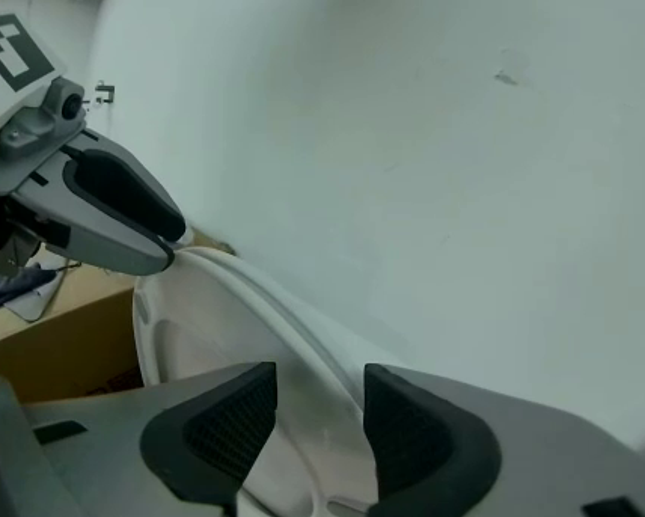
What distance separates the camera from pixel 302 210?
357 millimetres

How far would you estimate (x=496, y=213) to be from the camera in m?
0.224

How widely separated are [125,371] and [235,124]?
540 mm

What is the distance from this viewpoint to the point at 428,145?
24.3cm

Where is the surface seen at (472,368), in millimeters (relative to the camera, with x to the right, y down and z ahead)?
(213, 156, 274)

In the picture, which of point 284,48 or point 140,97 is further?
point 140,97

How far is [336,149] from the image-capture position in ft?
0.995

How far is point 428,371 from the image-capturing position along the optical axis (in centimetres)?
30.9

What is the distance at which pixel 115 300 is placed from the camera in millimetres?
289

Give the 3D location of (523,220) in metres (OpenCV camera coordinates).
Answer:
(0.228, -0.042, 0.210)

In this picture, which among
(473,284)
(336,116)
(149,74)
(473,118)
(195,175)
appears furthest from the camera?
(149,74)

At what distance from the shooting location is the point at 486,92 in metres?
0.193

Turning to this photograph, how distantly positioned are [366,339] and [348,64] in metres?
0.411

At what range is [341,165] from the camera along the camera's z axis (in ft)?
1.005

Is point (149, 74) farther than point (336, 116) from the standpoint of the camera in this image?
Yes

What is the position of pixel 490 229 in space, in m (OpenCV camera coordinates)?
(0.196, -0.033, 0.232)

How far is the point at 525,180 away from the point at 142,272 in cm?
35.5

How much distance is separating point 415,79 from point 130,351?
63.8 centimetres

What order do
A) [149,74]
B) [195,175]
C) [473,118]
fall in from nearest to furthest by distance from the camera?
[473,118]
[195,175]
[149,74]

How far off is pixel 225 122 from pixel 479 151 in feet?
1.469

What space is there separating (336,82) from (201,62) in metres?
0.400

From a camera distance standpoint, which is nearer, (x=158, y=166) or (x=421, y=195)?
(x=421, y=195)

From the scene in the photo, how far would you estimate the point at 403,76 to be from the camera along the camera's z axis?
0.233m
